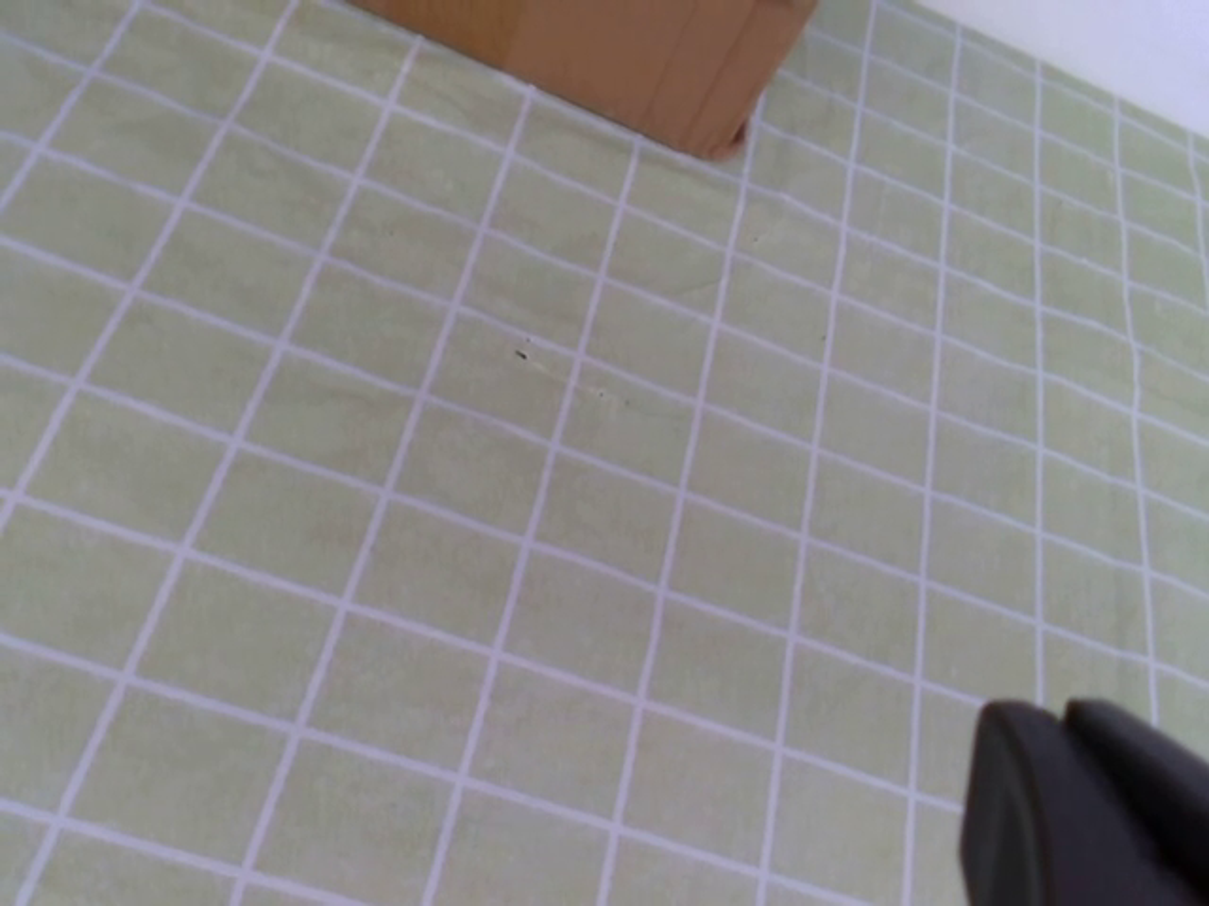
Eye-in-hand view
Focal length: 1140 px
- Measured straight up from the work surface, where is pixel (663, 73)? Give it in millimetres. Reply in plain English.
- Pixel (663, 73) is 35 mm above the work surface.
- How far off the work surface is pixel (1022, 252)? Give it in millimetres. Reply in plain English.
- Measured up from the work surface, pixel (1022, 252) is at 0 mm.
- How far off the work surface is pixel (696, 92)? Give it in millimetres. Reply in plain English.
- Pixel (696, 92) is 33 mm above the work surface.
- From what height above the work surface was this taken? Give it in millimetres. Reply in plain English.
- The lens's height over the work surface is 339 mm.
